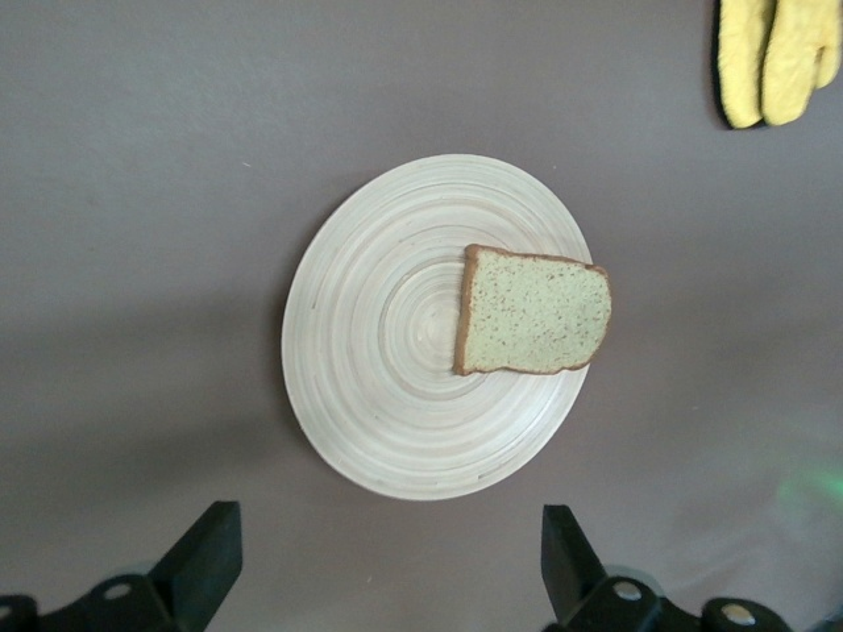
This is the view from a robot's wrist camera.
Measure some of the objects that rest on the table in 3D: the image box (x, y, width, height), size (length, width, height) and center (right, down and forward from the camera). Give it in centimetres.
1. round white wooden plate: [281, 155, 310, 345], [29.1, 27.2, 3.6], [1.8, 1.7, 44.6] cm

